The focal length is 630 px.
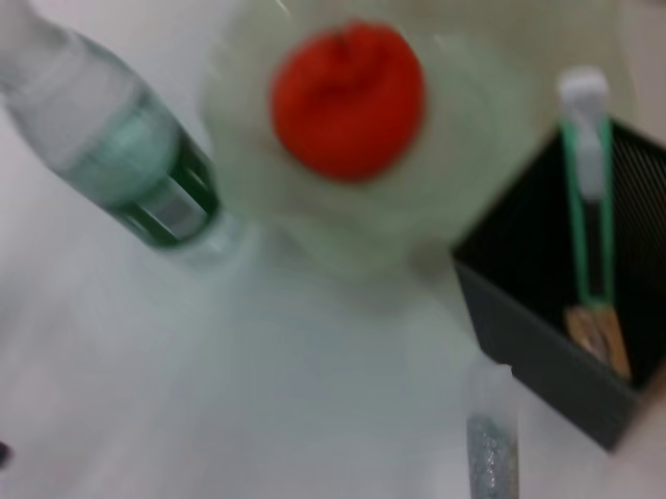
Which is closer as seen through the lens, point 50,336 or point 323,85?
point 323,85

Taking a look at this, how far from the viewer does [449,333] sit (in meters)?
0.33

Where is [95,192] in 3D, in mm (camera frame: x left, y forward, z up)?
(114, 295, 27)

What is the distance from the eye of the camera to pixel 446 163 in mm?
357

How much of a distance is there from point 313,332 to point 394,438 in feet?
0.24

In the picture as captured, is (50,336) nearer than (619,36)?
No

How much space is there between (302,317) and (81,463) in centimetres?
14.7

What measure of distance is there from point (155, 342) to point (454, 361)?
0.18m

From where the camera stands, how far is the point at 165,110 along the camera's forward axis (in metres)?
0.30

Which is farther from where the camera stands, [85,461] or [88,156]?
[85,461]

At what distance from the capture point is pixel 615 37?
1.115 ft

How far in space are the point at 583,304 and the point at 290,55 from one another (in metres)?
0.21

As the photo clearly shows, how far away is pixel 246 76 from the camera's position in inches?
14.48

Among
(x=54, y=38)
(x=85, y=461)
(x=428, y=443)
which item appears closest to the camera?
(x=54, y=38)

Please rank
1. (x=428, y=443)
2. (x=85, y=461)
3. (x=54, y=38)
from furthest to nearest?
1. (x=85, y=461)
2. (x=428, y=443)
3. (x=54, y=38)

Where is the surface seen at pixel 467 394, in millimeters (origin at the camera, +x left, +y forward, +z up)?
(-62, 309, -70)

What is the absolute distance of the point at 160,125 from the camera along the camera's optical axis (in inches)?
11.56

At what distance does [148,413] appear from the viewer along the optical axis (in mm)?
357

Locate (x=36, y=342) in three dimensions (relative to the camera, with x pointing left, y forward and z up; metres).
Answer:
(0.191, 0.401, -0.058)

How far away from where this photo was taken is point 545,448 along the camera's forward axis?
0.29 metres

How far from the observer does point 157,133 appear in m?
0.29

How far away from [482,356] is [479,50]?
18.2cm

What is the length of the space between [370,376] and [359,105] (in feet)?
0.46
